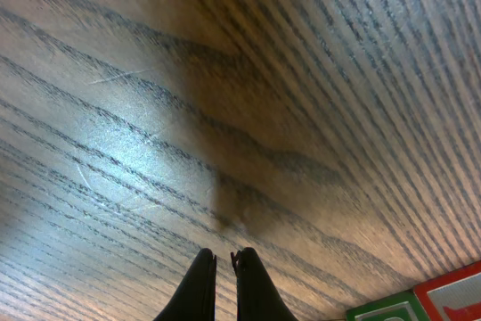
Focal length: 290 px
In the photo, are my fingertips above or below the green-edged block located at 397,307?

Above.

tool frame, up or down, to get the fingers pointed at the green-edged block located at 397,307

Down.

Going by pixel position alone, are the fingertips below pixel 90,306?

No.

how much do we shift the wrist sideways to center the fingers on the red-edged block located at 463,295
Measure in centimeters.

9.0 centimeters to the right.

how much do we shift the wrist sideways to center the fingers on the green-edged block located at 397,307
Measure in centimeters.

7.2 centimeters to the right.

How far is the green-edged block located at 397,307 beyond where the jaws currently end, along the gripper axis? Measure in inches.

0.3 inches.

